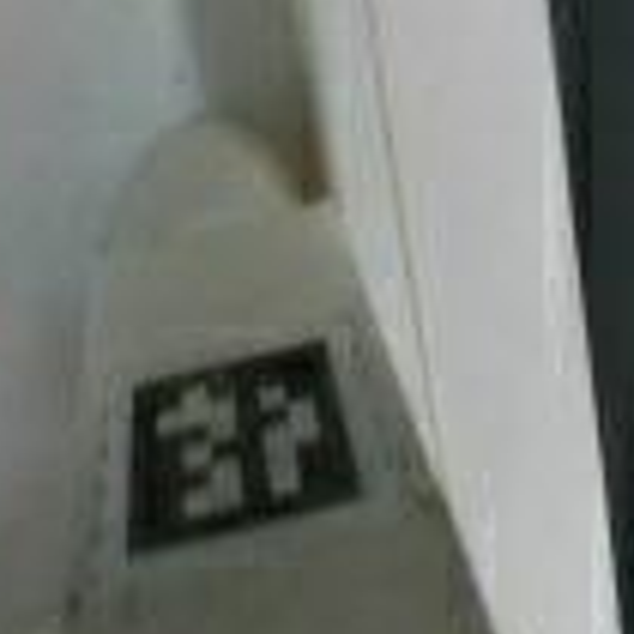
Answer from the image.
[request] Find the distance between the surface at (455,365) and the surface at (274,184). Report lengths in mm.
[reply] 30
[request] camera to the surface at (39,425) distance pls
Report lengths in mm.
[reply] 146
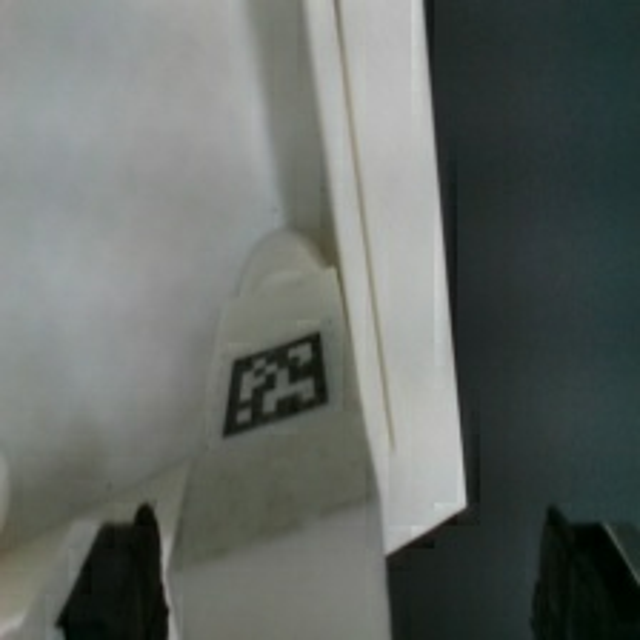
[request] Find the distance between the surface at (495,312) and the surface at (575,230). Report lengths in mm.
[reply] 33
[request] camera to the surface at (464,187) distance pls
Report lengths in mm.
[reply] 155
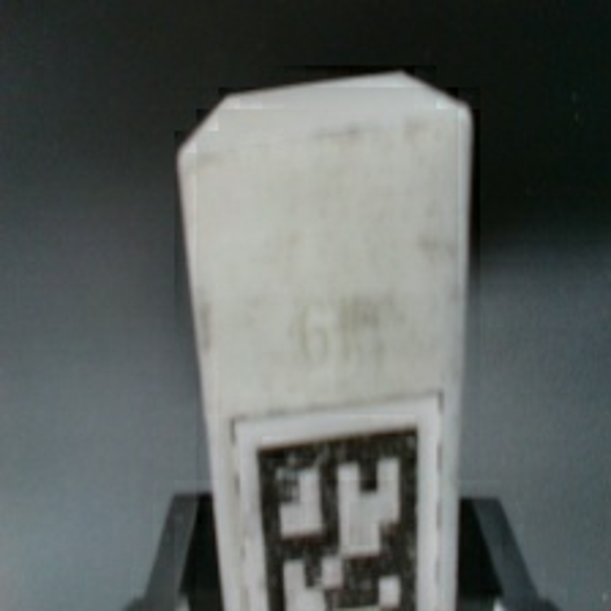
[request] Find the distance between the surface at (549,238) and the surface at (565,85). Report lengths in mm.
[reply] 18
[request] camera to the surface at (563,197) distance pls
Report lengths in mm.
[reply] 93
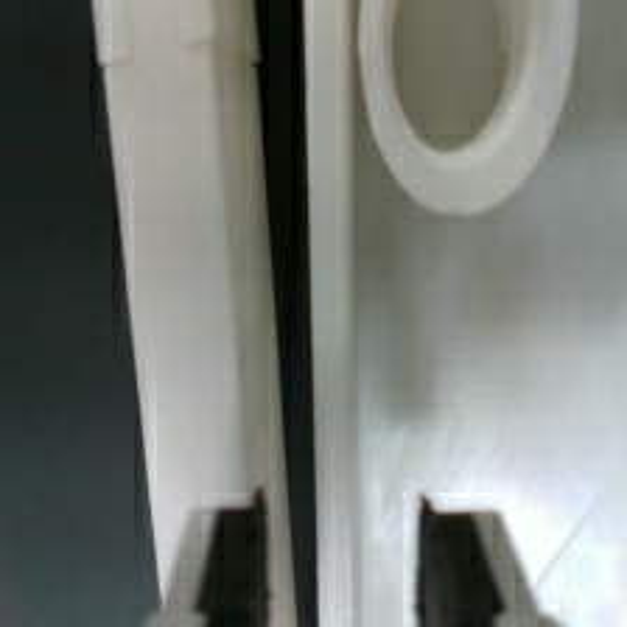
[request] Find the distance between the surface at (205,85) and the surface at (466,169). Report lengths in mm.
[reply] 46
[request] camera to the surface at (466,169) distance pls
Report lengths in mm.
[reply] 74
